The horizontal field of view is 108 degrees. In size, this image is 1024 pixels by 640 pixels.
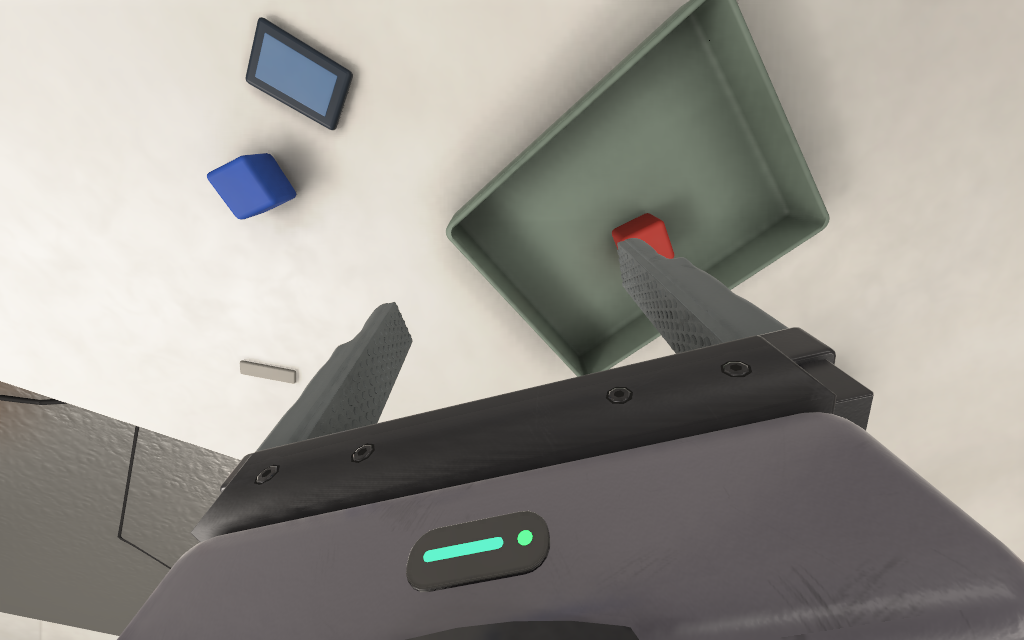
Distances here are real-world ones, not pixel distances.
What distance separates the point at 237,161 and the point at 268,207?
1.28 inches

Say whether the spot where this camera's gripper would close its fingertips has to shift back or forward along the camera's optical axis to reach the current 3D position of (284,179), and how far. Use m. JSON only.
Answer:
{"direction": "forward", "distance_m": 0.097}

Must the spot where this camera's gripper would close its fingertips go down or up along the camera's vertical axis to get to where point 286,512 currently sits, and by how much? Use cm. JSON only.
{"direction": "down", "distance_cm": 4.6}

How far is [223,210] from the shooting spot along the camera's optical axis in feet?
0.98

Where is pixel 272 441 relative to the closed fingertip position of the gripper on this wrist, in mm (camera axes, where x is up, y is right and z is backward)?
(-47, -65, 82)

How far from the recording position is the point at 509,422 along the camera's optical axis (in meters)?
0.07

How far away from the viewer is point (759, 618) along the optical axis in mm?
36

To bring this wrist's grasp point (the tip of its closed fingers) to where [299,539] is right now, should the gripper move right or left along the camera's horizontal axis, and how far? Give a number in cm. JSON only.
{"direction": "left", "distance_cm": 3.1}

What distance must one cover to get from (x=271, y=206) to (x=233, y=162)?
33 millimetres

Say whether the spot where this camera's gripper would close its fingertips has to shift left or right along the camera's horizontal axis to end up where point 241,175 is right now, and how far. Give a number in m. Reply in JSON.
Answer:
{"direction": "left", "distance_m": 0.184}

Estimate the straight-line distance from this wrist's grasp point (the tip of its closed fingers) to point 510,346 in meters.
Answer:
0.18

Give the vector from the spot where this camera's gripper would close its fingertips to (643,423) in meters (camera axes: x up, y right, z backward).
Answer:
(-0.030, 0.023, 0.125)

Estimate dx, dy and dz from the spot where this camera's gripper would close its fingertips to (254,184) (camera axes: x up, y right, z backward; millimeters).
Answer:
(81, -177, -72)

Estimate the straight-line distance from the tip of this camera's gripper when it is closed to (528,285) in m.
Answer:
0.14

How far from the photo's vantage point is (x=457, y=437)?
0.07 metres

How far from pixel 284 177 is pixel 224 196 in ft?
0.14

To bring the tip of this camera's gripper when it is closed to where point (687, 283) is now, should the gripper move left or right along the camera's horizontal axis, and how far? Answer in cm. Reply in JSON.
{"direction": "right", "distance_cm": 5.8}

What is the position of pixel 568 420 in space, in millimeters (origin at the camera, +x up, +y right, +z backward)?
(-18, 10, -66)

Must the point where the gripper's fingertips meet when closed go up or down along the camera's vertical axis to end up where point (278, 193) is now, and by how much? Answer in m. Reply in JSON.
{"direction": "up", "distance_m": 0.079}

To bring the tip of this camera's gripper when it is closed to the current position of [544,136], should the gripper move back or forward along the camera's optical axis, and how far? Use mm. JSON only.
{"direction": "forward", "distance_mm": 58}
